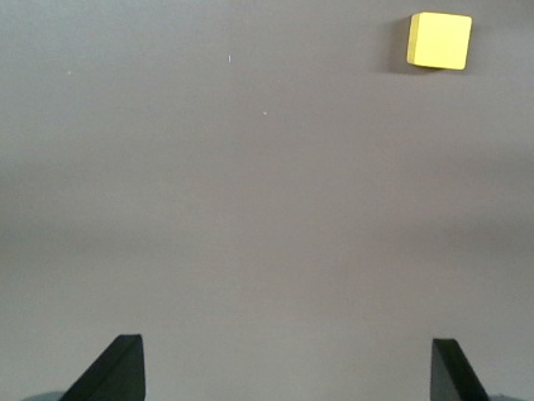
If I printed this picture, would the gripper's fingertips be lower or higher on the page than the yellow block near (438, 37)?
lower
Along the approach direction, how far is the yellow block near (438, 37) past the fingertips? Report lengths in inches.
12.4
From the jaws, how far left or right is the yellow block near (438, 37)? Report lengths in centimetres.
right by 12.1
